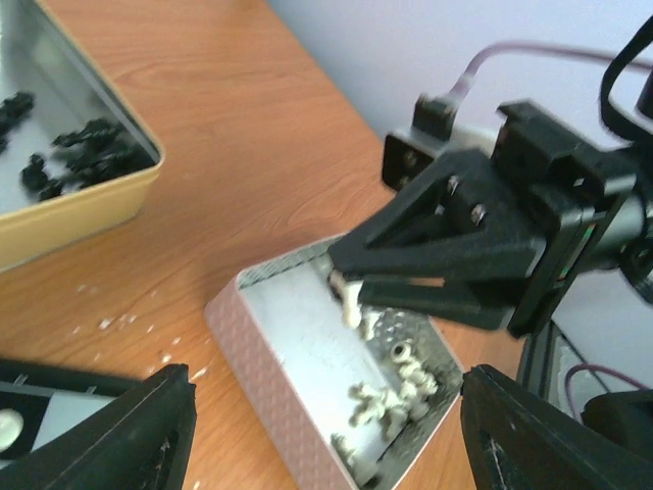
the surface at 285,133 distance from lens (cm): 48
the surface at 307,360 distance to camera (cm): 32
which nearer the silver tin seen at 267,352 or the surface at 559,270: surface at 559,270
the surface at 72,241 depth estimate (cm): 26
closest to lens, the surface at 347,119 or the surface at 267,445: surface at 267,445
